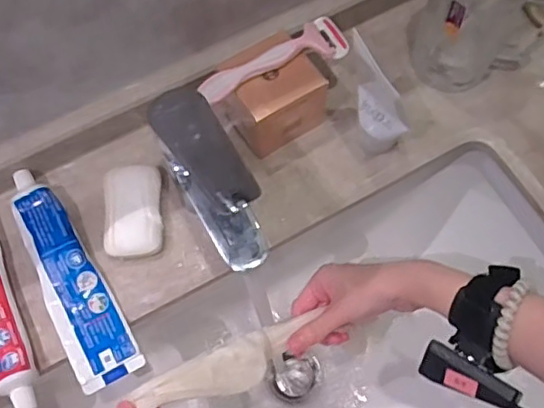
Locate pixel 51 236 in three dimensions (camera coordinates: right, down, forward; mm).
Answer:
(-184, 27, 484)

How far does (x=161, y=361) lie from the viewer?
2.034 feet

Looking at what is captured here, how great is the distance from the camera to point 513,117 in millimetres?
545

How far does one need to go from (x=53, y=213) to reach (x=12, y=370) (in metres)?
0.13

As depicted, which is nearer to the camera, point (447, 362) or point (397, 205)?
point (447, 362)

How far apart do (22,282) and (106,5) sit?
0.783 ft

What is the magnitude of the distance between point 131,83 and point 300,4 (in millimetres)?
175

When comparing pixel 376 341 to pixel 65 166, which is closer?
pixel 65 166

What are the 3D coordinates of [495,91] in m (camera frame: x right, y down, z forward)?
(0.215, -0.108, 0.557)

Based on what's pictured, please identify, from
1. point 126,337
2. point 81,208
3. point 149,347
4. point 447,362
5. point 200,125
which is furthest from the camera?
point 149,347

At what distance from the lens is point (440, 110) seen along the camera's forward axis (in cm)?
55.2

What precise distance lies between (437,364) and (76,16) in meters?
0.37

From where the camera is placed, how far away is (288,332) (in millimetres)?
492

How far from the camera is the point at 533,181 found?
524 mm

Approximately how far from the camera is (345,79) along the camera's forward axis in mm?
559

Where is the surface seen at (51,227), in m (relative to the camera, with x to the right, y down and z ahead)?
(-0.186, 0.020, 0.486)

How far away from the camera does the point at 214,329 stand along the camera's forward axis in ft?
2.08

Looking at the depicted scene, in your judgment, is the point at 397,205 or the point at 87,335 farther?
the point at 397,205

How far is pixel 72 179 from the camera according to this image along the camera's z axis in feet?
1.74

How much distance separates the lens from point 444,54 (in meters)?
0.55

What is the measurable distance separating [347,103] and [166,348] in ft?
1.05

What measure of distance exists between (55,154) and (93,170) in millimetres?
38

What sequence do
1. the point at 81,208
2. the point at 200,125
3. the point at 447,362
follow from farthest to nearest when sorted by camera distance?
the point at 81,208, the point at 447,362, the point at 200,125
